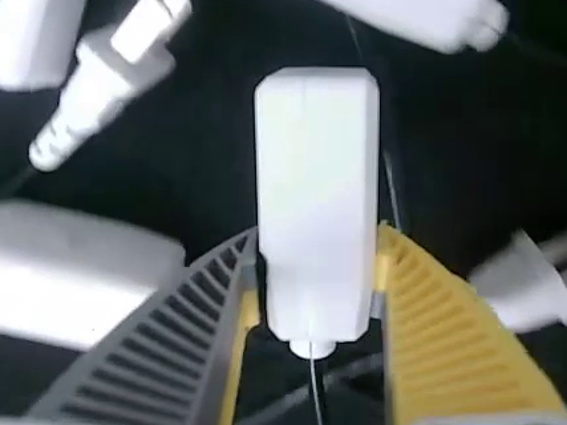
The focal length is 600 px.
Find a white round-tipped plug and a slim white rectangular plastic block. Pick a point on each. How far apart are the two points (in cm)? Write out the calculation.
White round-tipped plug: at (109, 86), depth ≈ 12.4 cm
Slim white rectangular plastic block: at (316, 141), depth ≈ 11.2 cm
Offset across the image ≈ 4.4 cm
Depth offset = 12.4 − 11.2 = 1.2 cm
Distance = √(offset across the image² + depth offset²) = √(4.4² + 1.2²) = 4.6 cm
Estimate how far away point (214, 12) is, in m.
0.136
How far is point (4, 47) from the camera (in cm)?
11.7
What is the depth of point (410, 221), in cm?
15.3
